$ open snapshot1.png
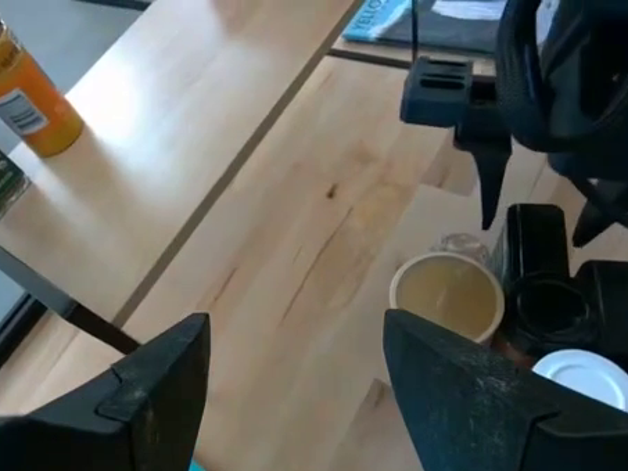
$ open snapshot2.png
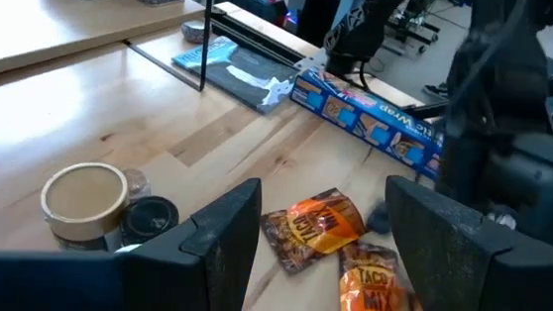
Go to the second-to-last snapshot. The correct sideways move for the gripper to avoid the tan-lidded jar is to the left.
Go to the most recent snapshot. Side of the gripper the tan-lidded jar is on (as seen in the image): left
